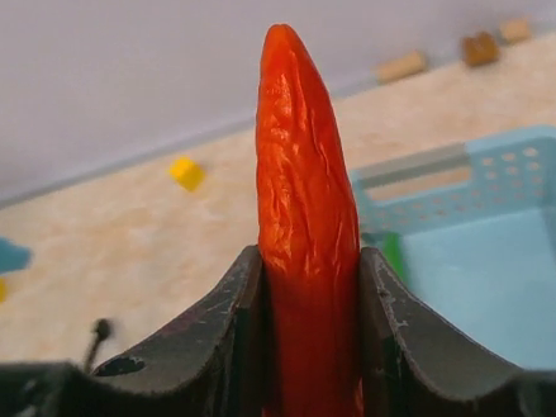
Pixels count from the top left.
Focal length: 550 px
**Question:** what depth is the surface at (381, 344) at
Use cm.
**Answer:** Somewhere near 8.8 centimeters.

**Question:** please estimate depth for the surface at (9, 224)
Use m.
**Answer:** 0.716 meters from the camera.

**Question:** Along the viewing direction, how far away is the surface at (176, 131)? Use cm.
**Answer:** It's about 65.2 centimeters away.

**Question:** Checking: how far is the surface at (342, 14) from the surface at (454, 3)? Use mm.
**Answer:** It comes to 107 millimeters.

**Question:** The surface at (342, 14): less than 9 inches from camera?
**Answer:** no

